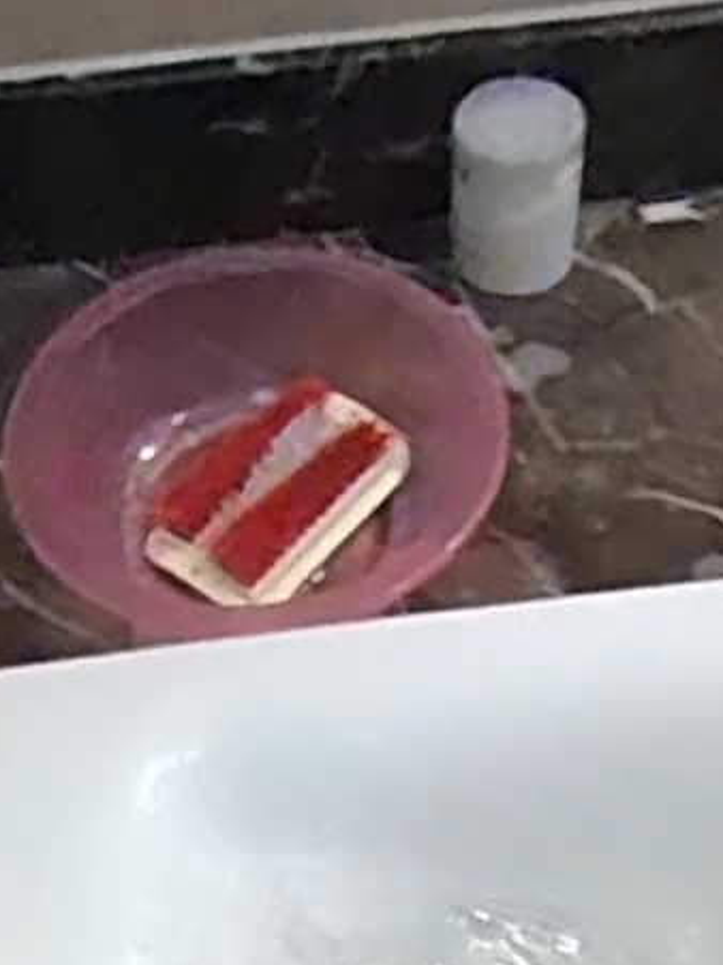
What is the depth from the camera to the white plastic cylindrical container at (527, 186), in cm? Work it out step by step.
Opposite edges: (518, 75), (518, 298)
Physical size across the line of sight ≈ 10.5 cm
Apparent size = 298 - 75 = 223 px
Focal length ≈ 1620 px
Depth = focal length * physical size / apparent size = 1620 * 10.5 / 223 = 76.3 cm
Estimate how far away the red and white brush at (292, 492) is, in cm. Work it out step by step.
Opposite edges: (354, 398), (181, 588)
Physical size across the line of sight ≈ 11.0 cm
Apparent size = sqrt((354 - 181)^2 + (588 - 398)^2) = 257 px
Depth = focal length * physical size / apparent size = 1620 * 11.0 / 257 = 69.3 cm
